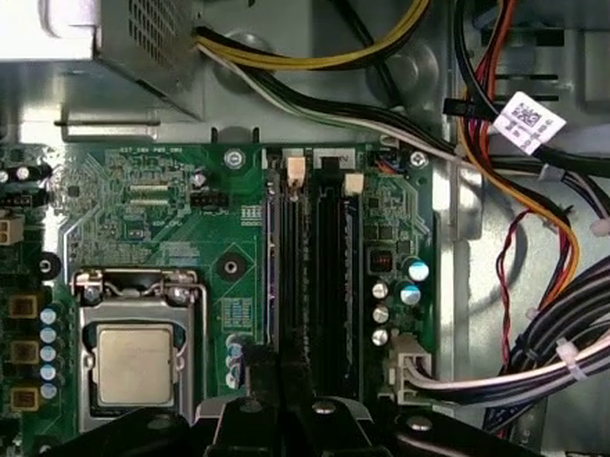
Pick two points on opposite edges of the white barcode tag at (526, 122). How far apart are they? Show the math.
Actual size ≈ 1.3 cm
Edges: (504, 106), (549, 139)
Apparent size = √((549 - 504)² + (139 - 106)²) = 56 px
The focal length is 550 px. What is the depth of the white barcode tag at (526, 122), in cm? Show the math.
Depth = focal length × actual size / apparent size = 550 × 1.3 / 56 = 12.8 cm
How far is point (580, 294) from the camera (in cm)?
15.8
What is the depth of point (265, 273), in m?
0.21
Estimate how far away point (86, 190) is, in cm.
22.1
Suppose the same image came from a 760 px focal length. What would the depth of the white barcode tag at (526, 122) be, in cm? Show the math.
Depth = focal length × actual size / apparent size = 760 × 1.3 / 56 = 17.6 cm
